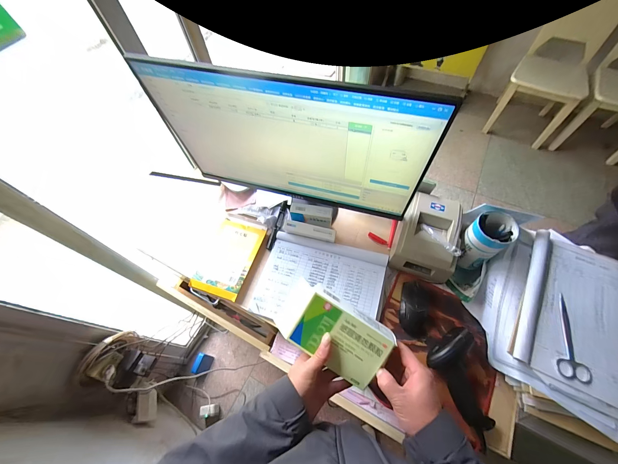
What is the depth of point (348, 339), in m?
0.40
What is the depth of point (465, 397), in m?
0.47
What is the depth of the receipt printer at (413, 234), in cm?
61.4
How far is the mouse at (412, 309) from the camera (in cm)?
58.4
